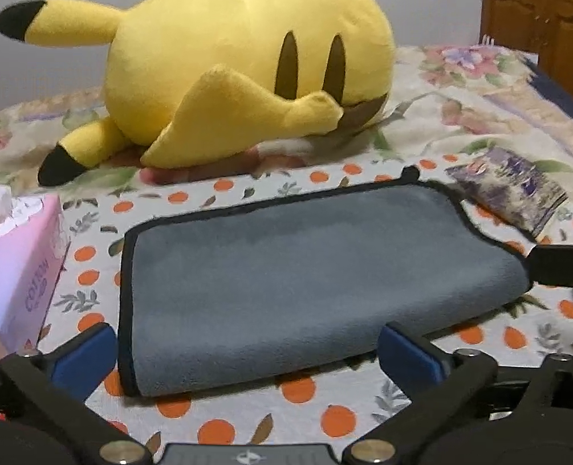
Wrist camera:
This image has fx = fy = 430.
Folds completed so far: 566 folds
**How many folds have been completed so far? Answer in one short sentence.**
So far, 566 folds have been completed.

**From this vantage point, how far off is the grey towel at (303,279), in inches? Digits only.**
11.8

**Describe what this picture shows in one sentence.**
A grey cloth with dark edging lies on a patterned sheet with orange dots, with a yellow plush toy behind it and black gripper parts in the foreground.

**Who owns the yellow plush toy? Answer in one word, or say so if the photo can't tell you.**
Unknown

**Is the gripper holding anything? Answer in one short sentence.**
The gripper is open and does not appear to be holding anything.

**Distance from camera to the spot at (223,274): does it exceed 30 inches? (yes/no)**
No

